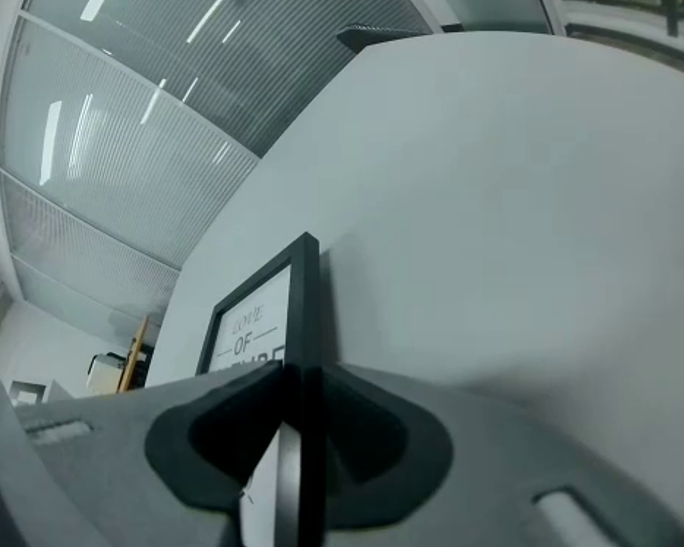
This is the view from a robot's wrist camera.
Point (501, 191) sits 0.097 meters from the camera.
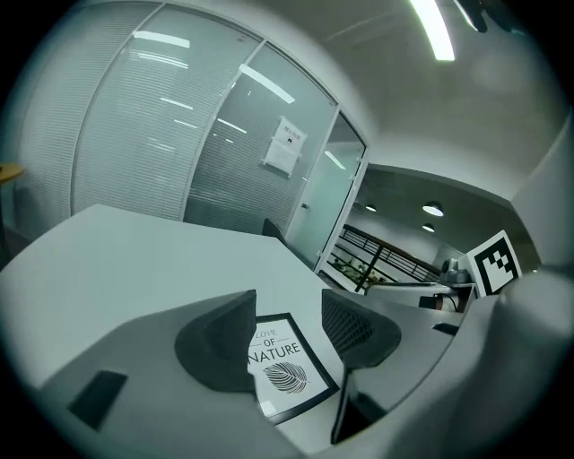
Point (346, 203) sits 1.427 meters from the camera.
